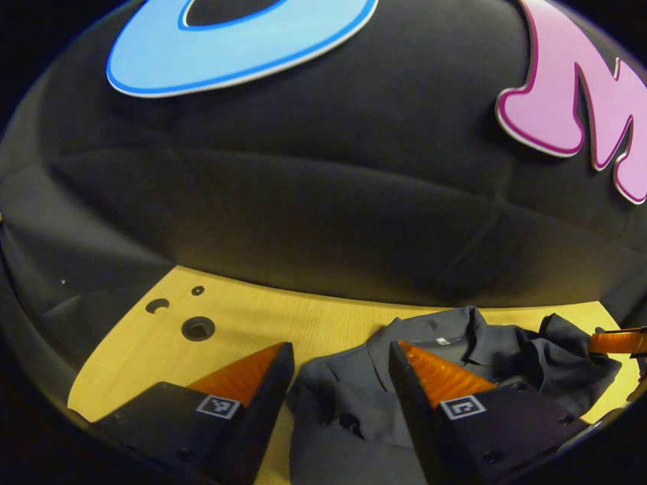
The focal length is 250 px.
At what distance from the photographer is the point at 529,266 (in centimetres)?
25.0

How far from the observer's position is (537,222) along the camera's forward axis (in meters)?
0.198

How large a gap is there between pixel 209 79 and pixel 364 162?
0.163 metres

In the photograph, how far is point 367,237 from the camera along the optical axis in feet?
0.842

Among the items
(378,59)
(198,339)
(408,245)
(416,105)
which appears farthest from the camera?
(198,339)

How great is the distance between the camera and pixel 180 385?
0.218 m

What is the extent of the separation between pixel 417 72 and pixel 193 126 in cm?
20.2

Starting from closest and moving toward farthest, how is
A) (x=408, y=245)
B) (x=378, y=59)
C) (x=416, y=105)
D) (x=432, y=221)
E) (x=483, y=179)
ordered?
1. (x=378, y=59)
2. (x=416, y=105)
3. (x=483, y=179)
4. (x=432, y=221)
5. (x=408, y=245)

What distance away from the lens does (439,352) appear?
0.949ft

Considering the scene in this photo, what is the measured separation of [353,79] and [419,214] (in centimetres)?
15.4

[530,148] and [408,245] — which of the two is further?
[408,245]

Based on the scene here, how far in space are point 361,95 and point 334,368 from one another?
33.2cm

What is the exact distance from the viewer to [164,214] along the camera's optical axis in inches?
11.05

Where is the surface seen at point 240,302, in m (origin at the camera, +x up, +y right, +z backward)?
(-0.112, -0.138, -0.375)

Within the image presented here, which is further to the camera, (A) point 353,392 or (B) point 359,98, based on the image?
(A) point 353,392

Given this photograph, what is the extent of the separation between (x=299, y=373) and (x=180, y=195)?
0.284 meters

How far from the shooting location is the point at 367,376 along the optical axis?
258mm

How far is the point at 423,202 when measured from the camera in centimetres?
21.3

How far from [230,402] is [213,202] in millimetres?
233

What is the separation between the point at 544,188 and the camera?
6.59 inches

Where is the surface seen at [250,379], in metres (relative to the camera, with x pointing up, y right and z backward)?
(-0.077, -0.038, -0.099)

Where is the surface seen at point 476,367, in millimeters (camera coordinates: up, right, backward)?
(-207, 214, -254)

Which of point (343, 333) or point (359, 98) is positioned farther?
point (343, 333)
